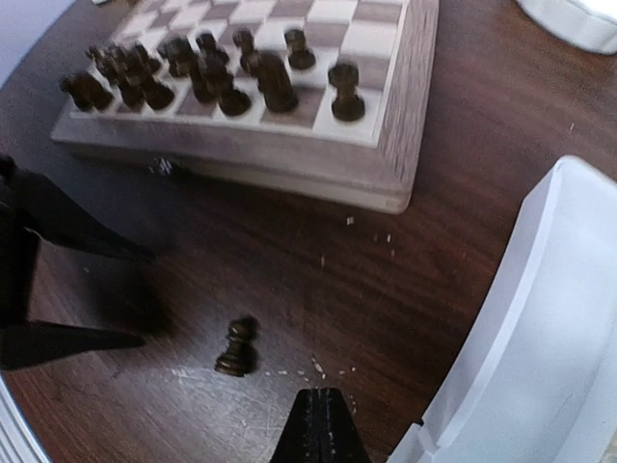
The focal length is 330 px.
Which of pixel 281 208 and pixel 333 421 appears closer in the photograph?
pixel 333 421

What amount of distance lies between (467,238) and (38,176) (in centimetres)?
21.1

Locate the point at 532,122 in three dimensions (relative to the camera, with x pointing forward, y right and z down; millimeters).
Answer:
(166, 138, -67)

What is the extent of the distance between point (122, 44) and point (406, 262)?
0.961 ft

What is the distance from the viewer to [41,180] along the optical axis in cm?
11.4

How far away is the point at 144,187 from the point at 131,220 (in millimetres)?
24

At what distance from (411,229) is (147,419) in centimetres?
18.4

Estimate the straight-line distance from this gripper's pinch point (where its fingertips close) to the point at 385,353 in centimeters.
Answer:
6.2

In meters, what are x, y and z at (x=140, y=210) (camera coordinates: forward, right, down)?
(0.195, -0.114, -0.012)

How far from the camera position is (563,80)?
0.563 feet

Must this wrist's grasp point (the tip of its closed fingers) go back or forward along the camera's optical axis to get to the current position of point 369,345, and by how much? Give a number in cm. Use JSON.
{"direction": "forward", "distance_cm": 5.5}

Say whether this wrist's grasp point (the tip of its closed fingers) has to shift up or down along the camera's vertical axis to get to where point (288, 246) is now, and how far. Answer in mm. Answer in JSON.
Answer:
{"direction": "up", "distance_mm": 46}

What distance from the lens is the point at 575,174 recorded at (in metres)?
0.113

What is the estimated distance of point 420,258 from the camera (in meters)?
0.156

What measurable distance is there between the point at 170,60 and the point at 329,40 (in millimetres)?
103

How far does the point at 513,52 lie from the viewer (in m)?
0.185

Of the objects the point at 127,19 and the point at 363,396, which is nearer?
the point at 363,396

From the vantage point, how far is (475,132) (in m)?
0.171

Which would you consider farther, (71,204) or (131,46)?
(131,46)

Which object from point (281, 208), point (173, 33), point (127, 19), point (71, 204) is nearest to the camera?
point (71, 204)

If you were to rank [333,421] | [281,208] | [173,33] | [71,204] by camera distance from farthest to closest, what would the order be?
[173,33], [281,208], [71,204], [333,421]

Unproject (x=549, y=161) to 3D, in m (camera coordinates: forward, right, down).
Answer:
(0.157, 0.141, -0.040)

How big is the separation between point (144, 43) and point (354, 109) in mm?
201

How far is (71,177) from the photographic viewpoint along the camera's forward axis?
0.222 meters

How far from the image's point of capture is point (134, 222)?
0.635 feet

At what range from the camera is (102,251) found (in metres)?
0.154

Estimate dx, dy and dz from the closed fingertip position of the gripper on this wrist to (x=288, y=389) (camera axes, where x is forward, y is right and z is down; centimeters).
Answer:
(5.5, -1.4, 2.4)
